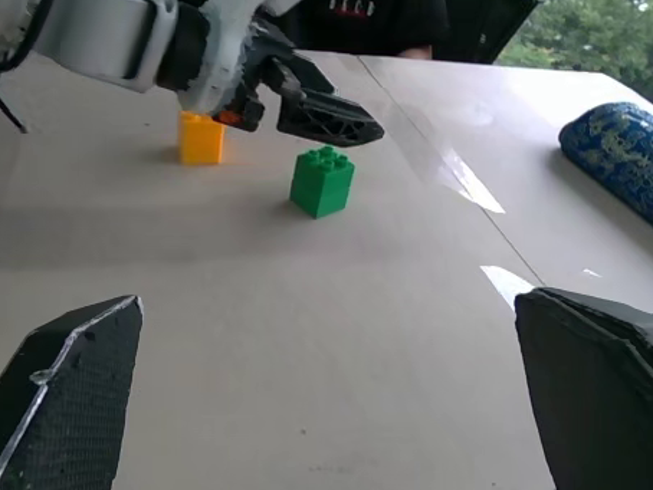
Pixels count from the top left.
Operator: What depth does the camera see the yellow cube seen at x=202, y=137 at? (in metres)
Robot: It's 0.432 metres away.
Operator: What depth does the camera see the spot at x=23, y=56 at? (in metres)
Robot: It's 0.265 metres away.
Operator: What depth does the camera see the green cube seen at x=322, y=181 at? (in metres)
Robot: It's 0.393 metres away.
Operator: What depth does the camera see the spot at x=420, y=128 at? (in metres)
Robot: It's 0.571 metres away.
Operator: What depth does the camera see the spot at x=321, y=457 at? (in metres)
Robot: It's 0.257 metres away.
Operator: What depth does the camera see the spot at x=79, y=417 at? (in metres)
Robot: It's 0.071 metres away.
